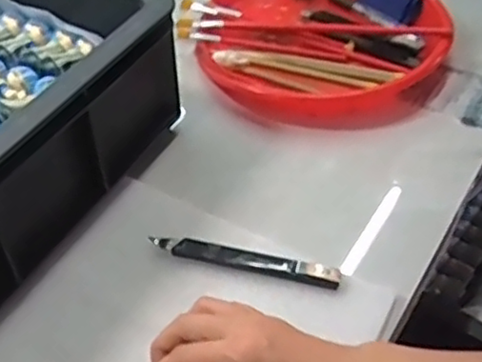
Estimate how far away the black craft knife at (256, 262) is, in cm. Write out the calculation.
Edge pixels: (148, 240), (341, 280)
Physical size across the line of sight ≈ 14.2 cm
Apparent size = √((341 − 148)² + (280 − 240)²) = 197 px
Focal length ≈ 660 px
Distance from the camera = focal length × physical size ÷ apparent size = 660 × 14.2 ÷ 197 = 47.6 cm
